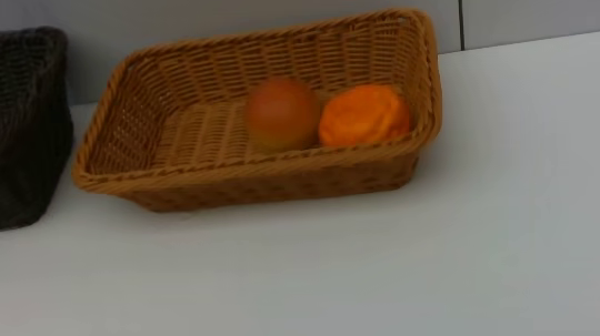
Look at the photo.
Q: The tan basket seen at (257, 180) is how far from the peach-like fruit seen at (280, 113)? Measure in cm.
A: 7.2 cm
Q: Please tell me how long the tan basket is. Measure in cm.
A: 28.7 cm
